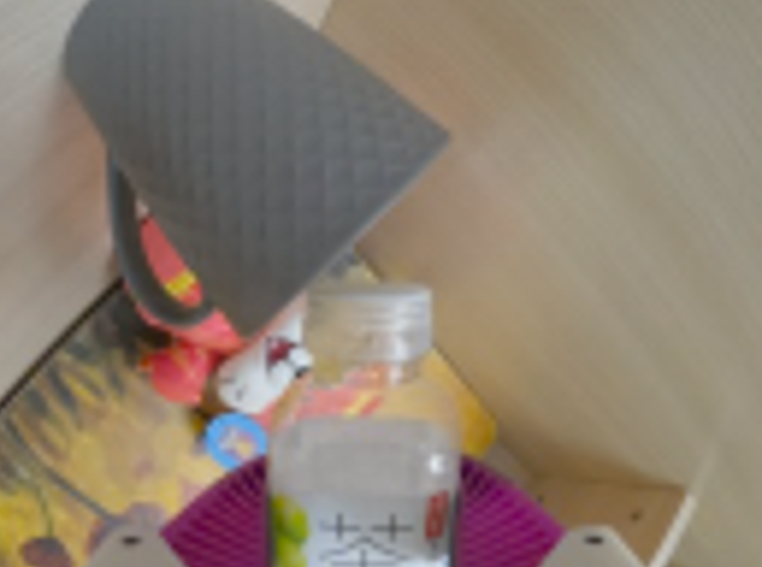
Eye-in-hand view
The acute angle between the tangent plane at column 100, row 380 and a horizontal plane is 79 degrees.
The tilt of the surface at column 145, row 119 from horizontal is 80 degrees.
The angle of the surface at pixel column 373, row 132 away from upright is 9 degrees.
